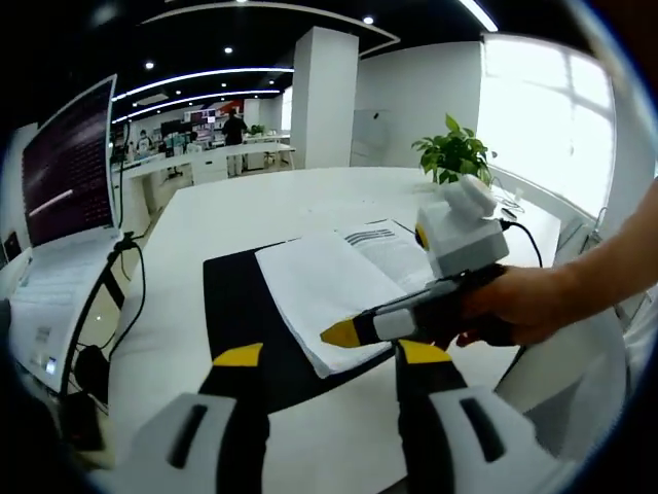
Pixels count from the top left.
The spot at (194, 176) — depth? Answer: Around 186.2 cm
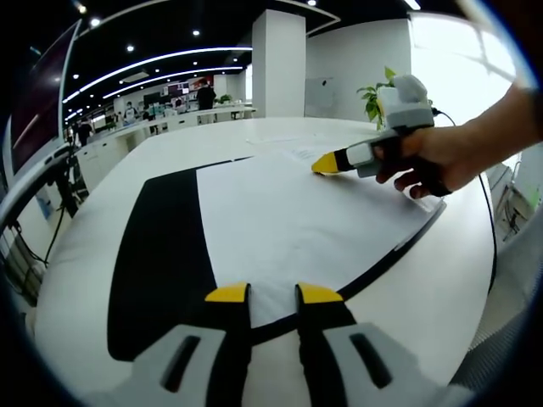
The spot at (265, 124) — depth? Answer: Around 77.9 cm
